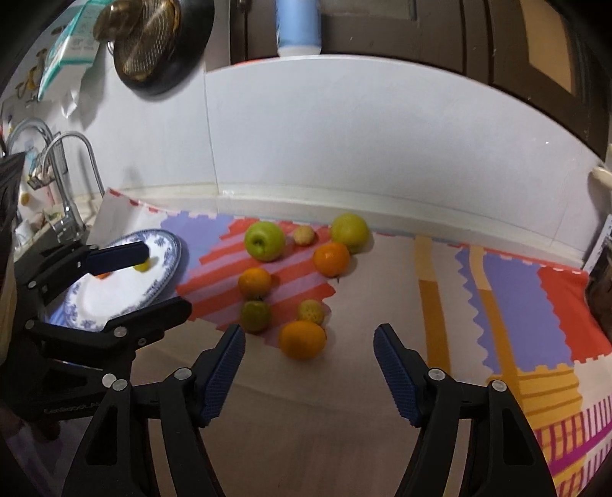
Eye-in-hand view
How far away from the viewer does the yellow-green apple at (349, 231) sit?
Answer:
27.2 cm.
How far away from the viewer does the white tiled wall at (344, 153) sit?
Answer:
27.6 cm.
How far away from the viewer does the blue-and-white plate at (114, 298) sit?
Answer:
22.6 cm.
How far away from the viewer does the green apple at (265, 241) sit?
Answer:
26.3 cm.
